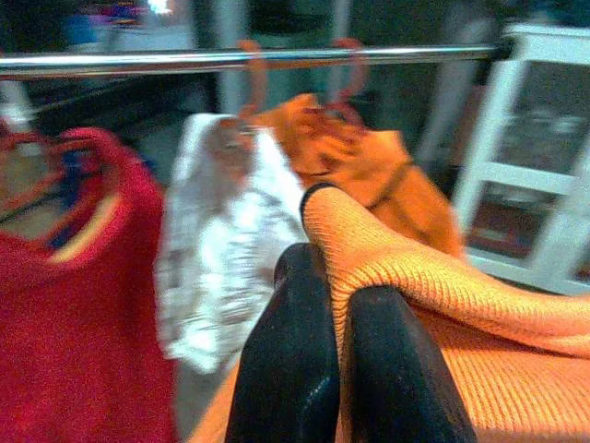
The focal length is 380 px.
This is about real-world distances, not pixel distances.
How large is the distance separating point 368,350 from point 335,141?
42.5 cm

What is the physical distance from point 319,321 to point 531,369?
0.058 metres

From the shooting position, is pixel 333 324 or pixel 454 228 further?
pixel 454 228

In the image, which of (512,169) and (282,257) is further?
(512,169)

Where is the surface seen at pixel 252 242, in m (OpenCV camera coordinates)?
(-0.048, 0.022, 0.405)

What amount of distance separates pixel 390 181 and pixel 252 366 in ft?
1.234

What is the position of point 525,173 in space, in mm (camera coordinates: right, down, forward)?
(692, -148, 1119)

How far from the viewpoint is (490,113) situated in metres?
1.067

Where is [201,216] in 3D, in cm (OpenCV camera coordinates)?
(-12.0, -0.7, 46.8)

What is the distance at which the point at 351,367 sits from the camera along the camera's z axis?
64 millimetres

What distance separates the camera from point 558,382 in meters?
0.084

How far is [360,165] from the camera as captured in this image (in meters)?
0.434

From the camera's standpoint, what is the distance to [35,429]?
36.5 centimetres

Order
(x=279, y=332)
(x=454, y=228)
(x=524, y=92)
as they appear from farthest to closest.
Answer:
(x=524, y=92) > (x=454, y=228) > (x=279, y=332)

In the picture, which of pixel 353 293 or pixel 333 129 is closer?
pixel 353 293

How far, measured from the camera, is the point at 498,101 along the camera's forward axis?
3.422ft

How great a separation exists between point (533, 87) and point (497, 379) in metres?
1.167

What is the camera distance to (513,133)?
3.517ft

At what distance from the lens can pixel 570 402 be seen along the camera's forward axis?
80 millimetres

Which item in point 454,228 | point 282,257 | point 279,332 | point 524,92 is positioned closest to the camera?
point 279,332

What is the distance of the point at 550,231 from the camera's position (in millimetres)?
1182
